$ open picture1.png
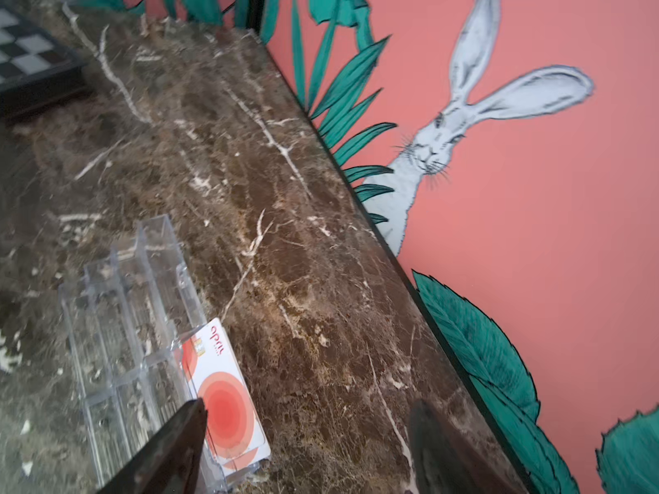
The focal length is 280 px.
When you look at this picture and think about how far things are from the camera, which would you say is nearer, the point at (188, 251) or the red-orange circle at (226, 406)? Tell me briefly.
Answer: Going with the red-orange circle at (226, 406).
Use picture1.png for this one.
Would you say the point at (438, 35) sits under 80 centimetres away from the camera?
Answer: yes
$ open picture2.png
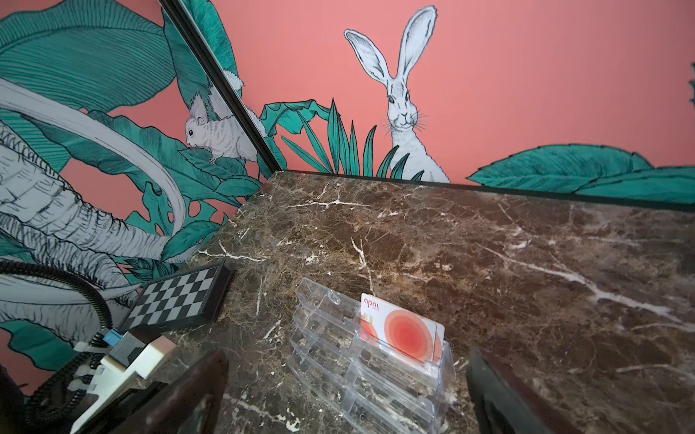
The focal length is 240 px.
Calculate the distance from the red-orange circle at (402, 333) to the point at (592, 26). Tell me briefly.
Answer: Estimated: 39.1 centimetres.
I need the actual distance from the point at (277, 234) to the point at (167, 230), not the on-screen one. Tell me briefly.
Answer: ~33.8 centimetres
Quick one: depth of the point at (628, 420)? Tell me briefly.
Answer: The depth is 22.0 centimetres.
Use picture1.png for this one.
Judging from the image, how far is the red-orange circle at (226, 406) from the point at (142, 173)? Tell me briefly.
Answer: Straight line: 31.2 centimetres.
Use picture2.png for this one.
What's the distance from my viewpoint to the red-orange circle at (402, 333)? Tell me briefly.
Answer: That's 25.3 centimetres.
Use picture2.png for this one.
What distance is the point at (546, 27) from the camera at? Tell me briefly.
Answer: Somewhere near 30.0 centimetres.
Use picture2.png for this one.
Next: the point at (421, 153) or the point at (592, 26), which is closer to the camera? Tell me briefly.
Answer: It looks like the point at (592, 26) is nearer.
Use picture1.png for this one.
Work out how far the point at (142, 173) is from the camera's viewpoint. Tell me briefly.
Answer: Looks like 35.1 centimetres.
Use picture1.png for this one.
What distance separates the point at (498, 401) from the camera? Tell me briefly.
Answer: Depth: 41.1 centimetres.
